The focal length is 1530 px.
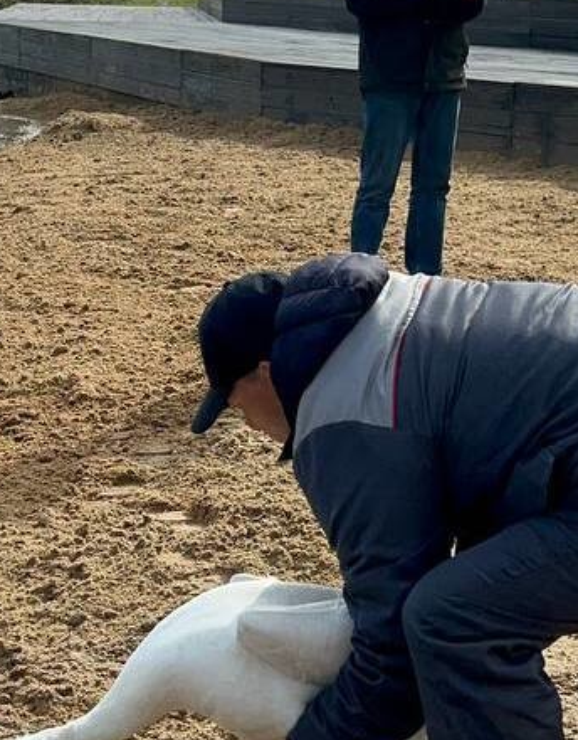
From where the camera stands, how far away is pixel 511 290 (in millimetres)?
3010

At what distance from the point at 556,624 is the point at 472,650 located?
0.19 metres

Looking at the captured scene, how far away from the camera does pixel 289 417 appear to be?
297 centimetres

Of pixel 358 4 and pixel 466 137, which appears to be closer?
pixel 358 4

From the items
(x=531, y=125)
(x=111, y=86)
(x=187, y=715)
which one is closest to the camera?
(x=187, y=715)

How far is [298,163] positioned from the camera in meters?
13.1

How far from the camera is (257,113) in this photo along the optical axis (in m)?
15.8

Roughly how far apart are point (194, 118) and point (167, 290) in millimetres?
7834

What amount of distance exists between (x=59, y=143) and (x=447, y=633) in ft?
44.3

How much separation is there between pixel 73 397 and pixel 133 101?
11.8m

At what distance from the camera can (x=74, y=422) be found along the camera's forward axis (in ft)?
22.6

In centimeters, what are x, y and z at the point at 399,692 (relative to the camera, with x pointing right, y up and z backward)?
(21, -62, -296)

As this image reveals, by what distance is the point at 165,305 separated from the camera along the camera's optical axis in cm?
870

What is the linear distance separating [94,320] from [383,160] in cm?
192

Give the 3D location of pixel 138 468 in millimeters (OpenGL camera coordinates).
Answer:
(-623, -407, -6302)

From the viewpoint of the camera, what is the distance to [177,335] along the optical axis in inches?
320

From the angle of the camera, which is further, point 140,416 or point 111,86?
point 111,86

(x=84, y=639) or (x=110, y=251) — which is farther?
(x=110, y=251)

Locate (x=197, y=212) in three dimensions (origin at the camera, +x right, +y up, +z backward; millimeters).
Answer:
(-658, 1122, -11010)

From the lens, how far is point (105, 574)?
5247 millimetres

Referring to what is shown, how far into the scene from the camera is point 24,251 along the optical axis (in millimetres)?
10304

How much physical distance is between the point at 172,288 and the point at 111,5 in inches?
869

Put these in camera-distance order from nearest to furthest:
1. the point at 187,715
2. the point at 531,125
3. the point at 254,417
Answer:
the point at 254,417
the point at 187,715
the point at 531,125
